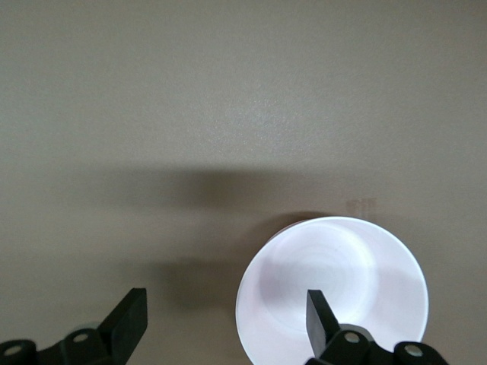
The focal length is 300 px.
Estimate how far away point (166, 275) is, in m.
0.221
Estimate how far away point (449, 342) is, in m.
0.232
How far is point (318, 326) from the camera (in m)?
0.123
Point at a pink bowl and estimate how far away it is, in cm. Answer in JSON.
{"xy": [358, 267], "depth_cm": 21.8}
